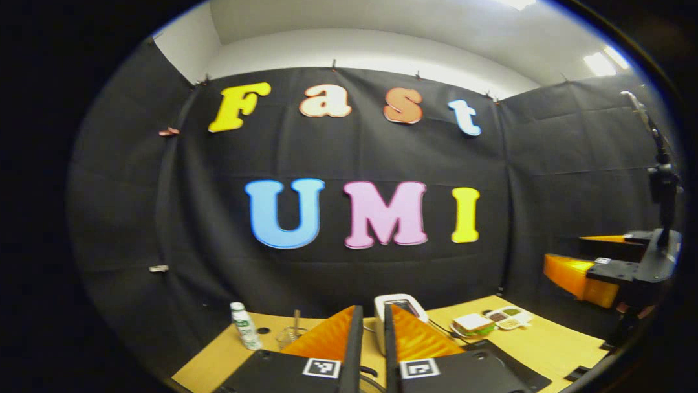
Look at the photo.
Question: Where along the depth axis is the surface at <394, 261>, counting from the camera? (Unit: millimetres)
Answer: Roughly 817 mm

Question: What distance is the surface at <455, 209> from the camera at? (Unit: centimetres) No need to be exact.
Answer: Roughly 86 cm

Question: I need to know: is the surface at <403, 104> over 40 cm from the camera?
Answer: Yes

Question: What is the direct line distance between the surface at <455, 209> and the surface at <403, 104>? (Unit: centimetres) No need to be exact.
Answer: Roughly 62 cm

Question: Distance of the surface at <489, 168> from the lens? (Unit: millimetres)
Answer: Roughly 890 mm

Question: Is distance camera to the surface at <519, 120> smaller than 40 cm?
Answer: No

